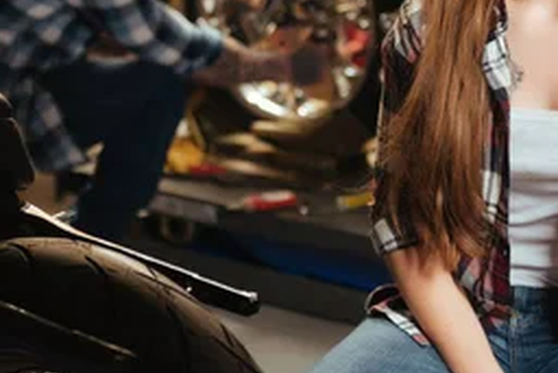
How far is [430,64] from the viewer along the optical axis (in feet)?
7.27

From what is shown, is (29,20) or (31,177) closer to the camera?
(31,177)

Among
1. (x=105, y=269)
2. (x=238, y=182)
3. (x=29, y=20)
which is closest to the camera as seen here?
(x=105, y=269)

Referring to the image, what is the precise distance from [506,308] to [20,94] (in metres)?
1.78

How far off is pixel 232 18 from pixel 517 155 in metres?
2.57

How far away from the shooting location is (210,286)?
207 cm

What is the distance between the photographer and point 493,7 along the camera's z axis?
2.24 metres

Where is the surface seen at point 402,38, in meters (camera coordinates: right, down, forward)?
(0.14, -0.17, 2.28)

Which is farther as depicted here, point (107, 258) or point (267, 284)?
point (267, 284)

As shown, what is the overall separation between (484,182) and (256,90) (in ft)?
8.52

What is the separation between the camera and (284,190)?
14.1 ft

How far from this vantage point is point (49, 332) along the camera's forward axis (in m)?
1.93

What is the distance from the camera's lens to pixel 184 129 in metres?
4.87

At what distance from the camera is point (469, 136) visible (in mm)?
2192

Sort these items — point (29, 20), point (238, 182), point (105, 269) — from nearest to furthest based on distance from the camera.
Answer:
point (105, 269) < point (29, 20) < point (238, 182)

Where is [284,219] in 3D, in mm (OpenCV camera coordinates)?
(11, 68, 4070)

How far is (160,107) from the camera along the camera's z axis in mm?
3973

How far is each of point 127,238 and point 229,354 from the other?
90.9 inches

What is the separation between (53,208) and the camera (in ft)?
14.8

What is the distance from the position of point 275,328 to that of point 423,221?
1800mm

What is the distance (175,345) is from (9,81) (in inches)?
76.1

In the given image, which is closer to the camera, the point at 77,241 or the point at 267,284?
the point at 77,241

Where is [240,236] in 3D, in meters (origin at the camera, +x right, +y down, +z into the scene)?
(-0.08, 0.11, 4.15)
